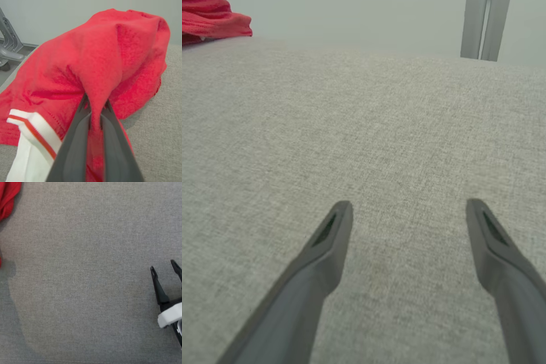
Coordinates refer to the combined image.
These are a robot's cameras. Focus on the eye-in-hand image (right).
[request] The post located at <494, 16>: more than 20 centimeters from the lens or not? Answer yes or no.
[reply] yes
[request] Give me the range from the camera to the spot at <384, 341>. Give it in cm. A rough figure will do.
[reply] 9 centimeters
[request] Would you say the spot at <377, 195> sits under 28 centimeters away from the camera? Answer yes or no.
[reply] yes
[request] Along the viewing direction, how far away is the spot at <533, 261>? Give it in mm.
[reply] 103 millimeters
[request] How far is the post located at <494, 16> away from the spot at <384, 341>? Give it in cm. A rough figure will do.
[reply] 59 centimeters
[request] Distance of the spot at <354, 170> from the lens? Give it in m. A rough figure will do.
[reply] 0.15 meters
